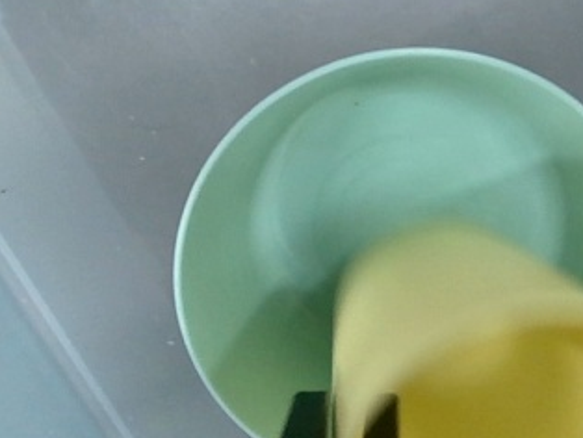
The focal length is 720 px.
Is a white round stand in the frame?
no

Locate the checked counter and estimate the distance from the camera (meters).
No checked counter in view, so I can't say.

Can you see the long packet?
no

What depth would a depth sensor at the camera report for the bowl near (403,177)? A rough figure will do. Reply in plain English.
Roughly 0.21 m.

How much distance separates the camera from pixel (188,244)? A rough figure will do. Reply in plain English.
Somewhere near 0.19 m.

